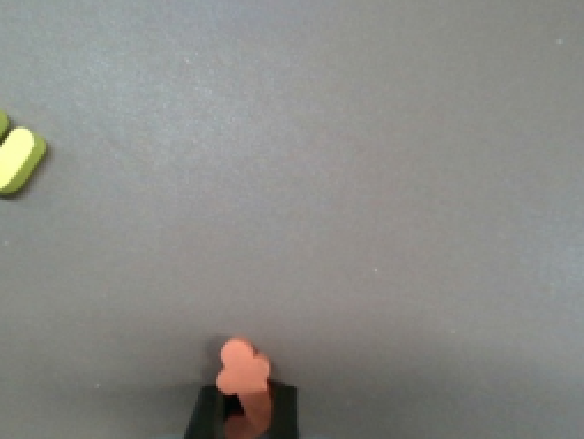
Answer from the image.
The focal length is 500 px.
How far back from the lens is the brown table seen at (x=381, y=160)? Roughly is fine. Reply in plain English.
That's 164 millimetres.
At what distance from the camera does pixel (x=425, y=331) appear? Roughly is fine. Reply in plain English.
Around 161 millimetres.
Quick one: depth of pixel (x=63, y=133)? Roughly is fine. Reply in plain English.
Pixel (x=63, y=133) sits about 160 millimetres away.
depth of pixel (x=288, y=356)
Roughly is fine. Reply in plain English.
That's 159 millimetres.
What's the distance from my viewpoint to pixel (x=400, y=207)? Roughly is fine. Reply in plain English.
Maybe 163 millimetres.
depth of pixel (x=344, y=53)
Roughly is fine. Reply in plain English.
Looks like 165 millimetres.
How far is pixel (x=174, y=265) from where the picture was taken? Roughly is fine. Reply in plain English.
Approximately 159 millimetres.
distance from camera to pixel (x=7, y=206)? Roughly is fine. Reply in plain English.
158 millimetres or so.
